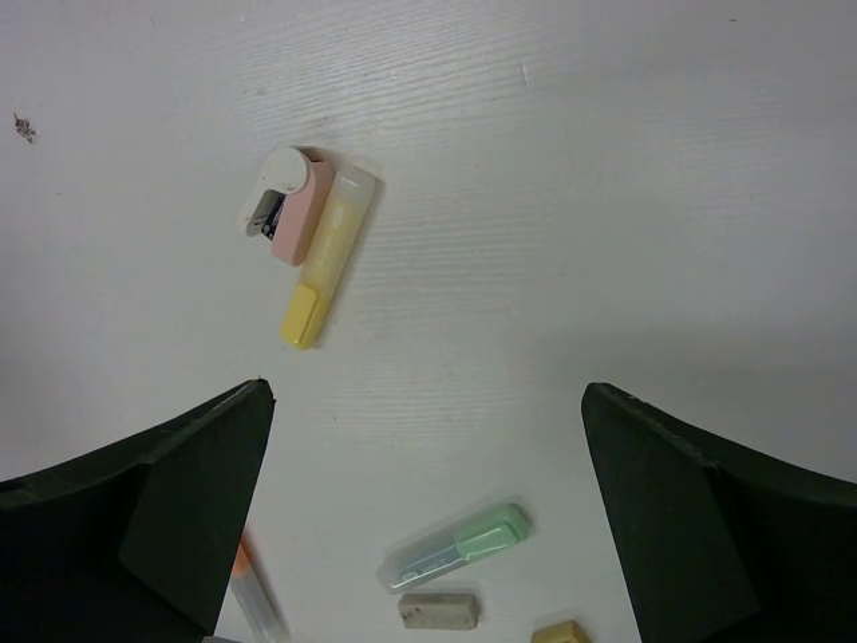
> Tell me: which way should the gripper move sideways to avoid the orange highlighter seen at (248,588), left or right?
right
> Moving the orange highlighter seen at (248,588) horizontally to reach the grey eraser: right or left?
right
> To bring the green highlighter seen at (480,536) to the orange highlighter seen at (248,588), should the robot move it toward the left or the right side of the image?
left
